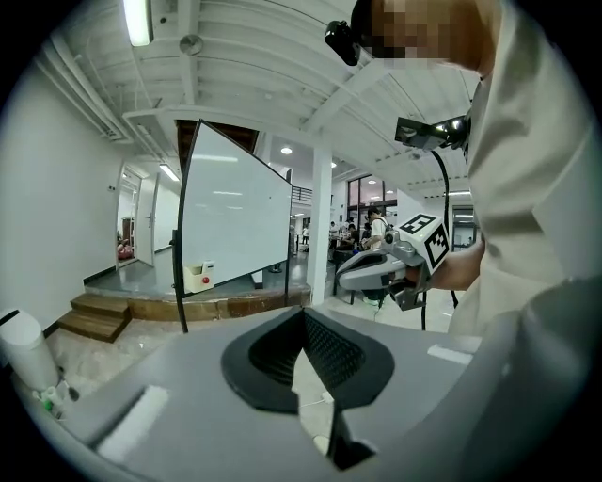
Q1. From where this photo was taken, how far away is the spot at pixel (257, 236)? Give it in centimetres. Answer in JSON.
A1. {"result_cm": 110.1}

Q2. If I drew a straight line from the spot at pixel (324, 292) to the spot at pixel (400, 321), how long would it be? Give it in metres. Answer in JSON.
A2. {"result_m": 1.246}

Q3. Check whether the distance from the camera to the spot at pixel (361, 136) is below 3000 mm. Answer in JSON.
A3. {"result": true}

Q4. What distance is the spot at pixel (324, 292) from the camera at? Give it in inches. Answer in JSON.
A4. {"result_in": 88.1}

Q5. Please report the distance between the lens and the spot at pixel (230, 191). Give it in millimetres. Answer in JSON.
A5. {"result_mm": 809}

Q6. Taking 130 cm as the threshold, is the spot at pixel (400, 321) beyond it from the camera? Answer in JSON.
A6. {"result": true}

